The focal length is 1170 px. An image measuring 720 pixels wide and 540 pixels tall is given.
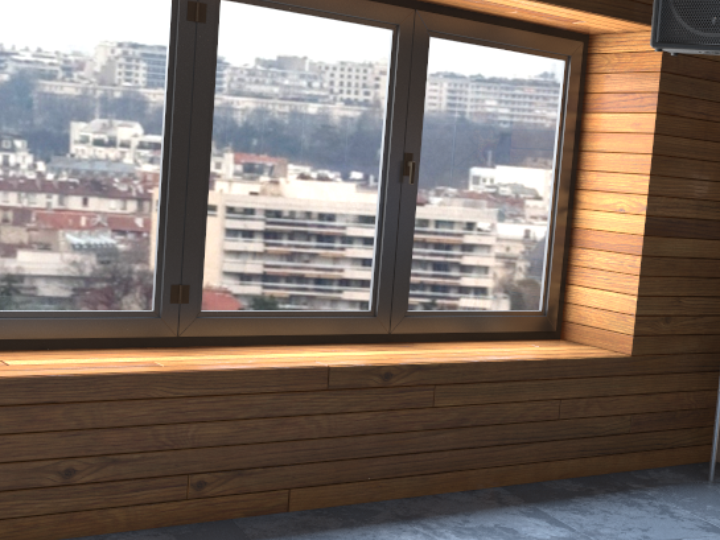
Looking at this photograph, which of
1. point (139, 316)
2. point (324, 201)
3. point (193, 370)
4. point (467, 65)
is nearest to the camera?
point (193, 370)

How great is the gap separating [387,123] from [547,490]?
1.65 metres

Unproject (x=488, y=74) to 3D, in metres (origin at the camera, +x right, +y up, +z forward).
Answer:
(0.56, 0.85, 5.09)

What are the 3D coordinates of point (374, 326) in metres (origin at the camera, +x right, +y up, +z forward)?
(0.06, -0.24, 4.89)

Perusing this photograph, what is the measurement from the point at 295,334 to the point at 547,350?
1149 millimetres

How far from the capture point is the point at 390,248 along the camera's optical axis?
4.89 meters

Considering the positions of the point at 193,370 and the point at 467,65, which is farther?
the point at 467,65

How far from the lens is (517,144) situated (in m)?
5.23

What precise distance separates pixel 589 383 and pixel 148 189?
203 cm

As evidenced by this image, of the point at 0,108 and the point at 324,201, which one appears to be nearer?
the point at 0,108

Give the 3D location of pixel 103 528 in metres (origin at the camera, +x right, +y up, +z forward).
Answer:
(-0.83, -0.84, 3.83)

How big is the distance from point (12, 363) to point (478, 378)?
5.85 feet

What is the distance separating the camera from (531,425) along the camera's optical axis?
483 cm

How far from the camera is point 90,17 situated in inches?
162

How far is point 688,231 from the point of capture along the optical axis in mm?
5230

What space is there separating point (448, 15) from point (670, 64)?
996 millimetres

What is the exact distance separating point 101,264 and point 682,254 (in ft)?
8.44

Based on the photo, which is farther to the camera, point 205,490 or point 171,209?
point 171,209

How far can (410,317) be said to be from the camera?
4983 mm

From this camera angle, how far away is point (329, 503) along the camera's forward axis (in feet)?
14.1

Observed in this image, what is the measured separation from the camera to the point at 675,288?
206 inches

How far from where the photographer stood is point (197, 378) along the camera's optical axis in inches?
156

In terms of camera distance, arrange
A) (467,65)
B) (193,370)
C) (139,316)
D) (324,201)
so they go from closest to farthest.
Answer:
(193,370) < (139,316) < (324,201) < (467,65)
